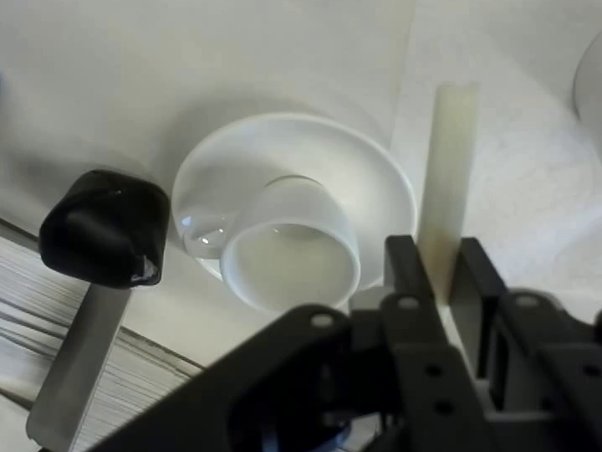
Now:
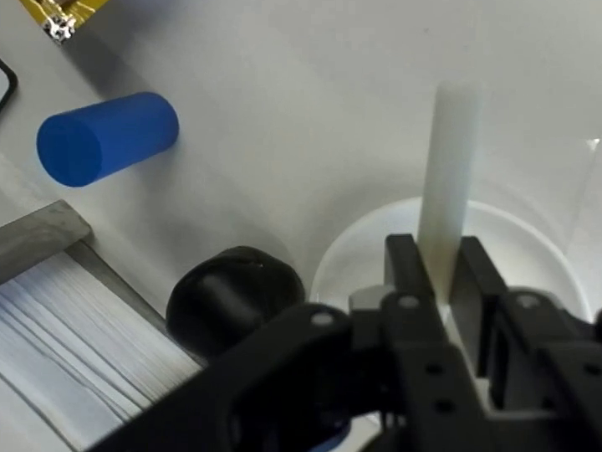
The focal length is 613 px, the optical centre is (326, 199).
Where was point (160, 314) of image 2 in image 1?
[33, 235]
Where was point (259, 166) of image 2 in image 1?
[94, 95]
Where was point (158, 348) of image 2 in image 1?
[41, 268]
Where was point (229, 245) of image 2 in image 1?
[84, 169]
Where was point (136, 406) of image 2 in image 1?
[35, 329]
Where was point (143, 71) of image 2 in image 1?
out of view
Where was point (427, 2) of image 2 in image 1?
out of view
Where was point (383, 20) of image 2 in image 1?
out of view
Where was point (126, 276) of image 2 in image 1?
out of view
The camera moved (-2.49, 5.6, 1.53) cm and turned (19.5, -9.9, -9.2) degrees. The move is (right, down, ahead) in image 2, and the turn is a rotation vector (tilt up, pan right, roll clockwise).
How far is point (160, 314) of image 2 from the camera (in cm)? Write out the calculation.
In image 1: (33, 235)
Lens distortion: small
With the camera's turn undone = (33, 235) rotated by (-19.5, 9.9, 9.2) degrees = (121, 406)
Disparity in y = 406 - 314 = 92 px
Pixels from centre = 406 - 199 = 207 px
Depth = (focal length * move down - pixels from centre * move ahead) / disparity = (613 * 5.6 - 207 * 1.53) / 92 = (3432.8 - 316.71) / 92 = 3116.09 / 92 = 33.9 cm
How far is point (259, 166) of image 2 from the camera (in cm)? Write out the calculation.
In image 1: (94, 95)
Lens distortion: small
With the camera's turn undone = (94, 95) rotated by (-19.5, 9.9, 9.2) degrees = (212, 279)
Disparity in y = 279 - 166 = 113 px
Pixels from centre = 279 - 199 = 80 px
Depth = (focal length * move down - pixels from centre * move ahead) / disparity = (613 * 5.6 - 80 * 1.53) / 113 = (3432.8 - 122.4) / 113 = 3310.4 / 113 = 29.3 cm
